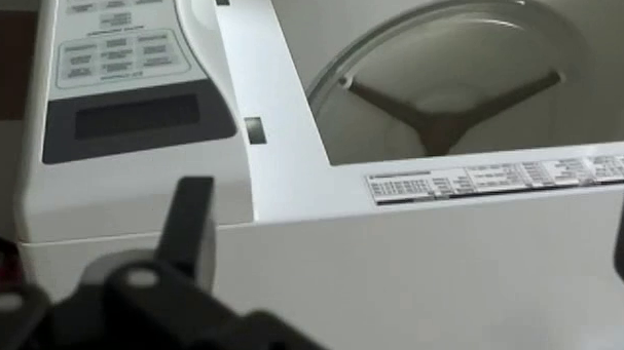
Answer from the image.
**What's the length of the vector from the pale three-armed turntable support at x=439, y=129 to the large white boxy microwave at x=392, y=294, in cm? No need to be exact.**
29 cm

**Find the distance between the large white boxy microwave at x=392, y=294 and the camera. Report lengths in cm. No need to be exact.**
38 cm

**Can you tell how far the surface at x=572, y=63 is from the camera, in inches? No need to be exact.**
25 in

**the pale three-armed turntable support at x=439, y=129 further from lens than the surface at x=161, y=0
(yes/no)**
Yes

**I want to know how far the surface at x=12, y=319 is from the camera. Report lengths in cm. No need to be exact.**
10 cm

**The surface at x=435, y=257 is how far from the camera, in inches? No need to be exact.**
15 in

